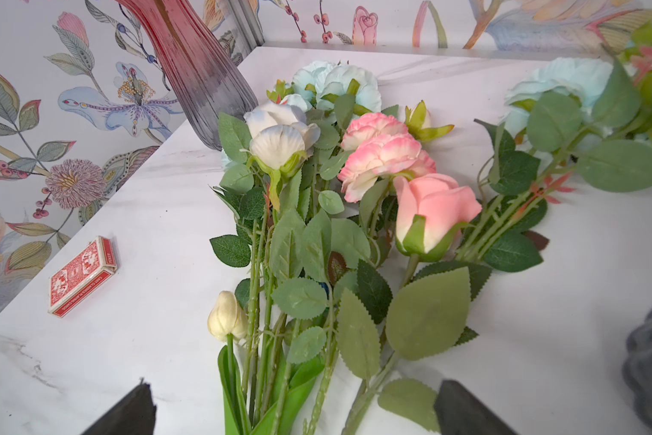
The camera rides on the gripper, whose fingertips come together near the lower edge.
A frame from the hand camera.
Question: Teleop check — nudging the hand 7 centimeters forward, would it still be short of the large leaf at (430, 306)?
Answer: Yep.

Question: How far are the fingers' ends from the pink rose at (390, 154) (cm)?
Answer: 18.4

Question: Is the large leaf at (430, 306) to the gripper's left or to its right?
Answer: right

